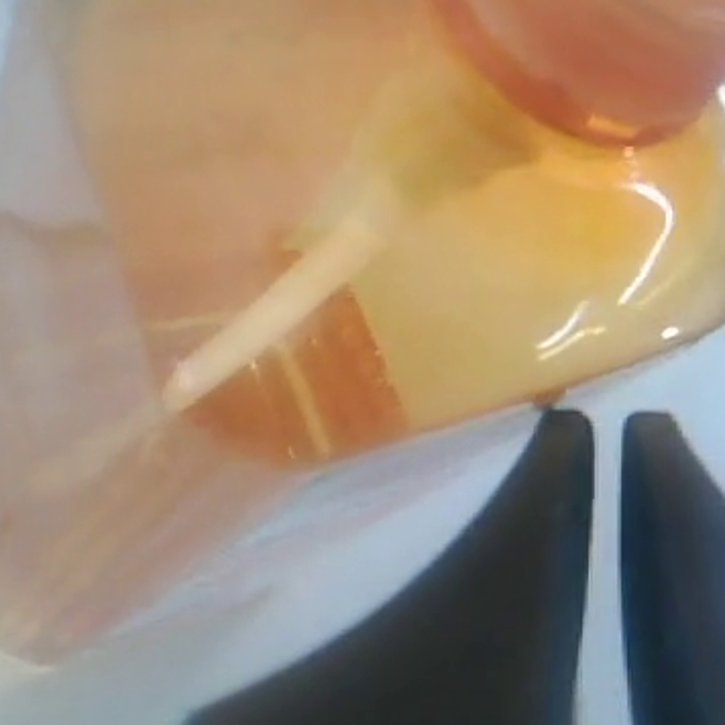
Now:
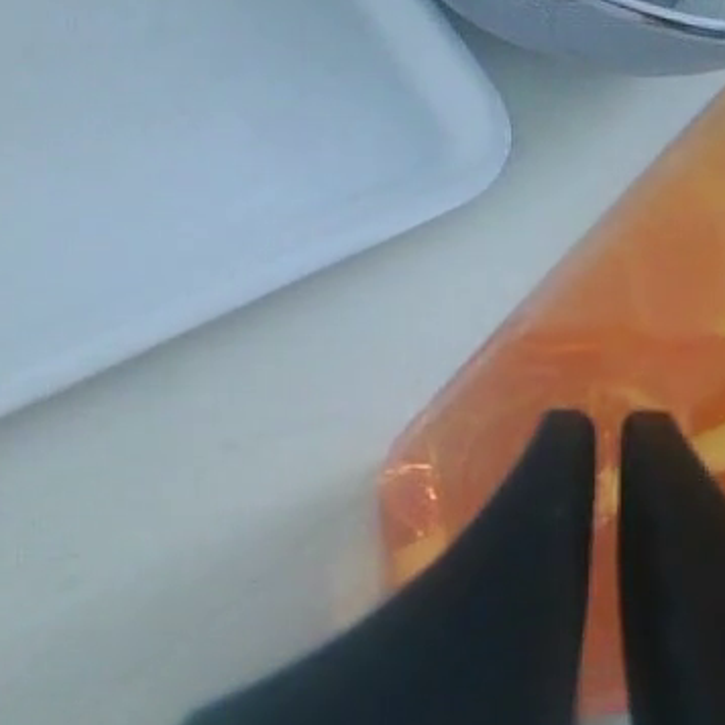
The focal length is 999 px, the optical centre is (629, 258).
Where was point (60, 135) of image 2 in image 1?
out of view
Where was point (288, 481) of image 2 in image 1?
out of view
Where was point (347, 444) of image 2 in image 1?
out of view
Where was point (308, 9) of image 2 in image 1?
out of view
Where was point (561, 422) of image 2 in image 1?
on the gripper
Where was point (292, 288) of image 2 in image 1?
out of view
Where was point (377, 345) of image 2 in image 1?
out of view
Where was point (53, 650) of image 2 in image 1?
out of view
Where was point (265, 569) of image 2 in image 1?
out of view
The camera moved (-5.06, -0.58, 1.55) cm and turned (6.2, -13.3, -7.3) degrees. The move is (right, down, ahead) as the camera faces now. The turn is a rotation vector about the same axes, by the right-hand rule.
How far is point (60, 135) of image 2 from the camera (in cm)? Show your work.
Match in image 1: out of view, so can't triangulate
Depth ≈ 26.7 cm
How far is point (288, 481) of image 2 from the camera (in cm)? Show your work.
Match in image 1: out of view, so can't triangulate
Depth ≈ 25.0 cm
